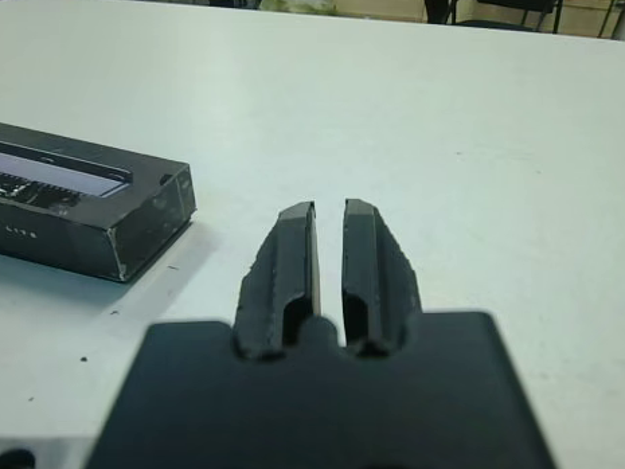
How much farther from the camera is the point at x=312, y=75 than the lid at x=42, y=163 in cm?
Approximately 20.1 cm.

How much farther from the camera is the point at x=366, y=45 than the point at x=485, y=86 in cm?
Approximately 12.3 cm.

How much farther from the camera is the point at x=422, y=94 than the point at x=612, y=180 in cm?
Approximately 11.5 cm.

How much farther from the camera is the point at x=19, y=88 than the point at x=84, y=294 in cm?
Approximately 19.8 cm.

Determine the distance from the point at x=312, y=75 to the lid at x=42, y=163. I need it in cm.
~26.5 cm

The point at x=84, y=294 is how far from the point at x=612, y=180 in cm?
Close to 28.2 cm.

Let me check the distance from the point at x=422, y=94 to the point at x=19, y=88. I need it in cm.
Close to 35.8 cm.

